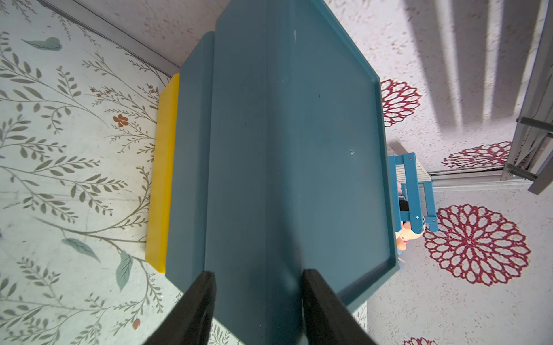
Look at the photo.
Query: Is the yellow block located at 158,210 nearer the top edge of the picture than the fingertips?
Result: yes
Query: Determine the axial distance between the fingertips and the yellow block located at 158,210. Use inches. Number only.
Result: 4.0
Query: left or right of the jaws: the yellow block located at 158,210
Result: left
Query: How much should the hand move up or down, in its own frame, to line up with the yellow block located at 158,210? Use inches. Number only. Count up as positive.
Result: -1.5
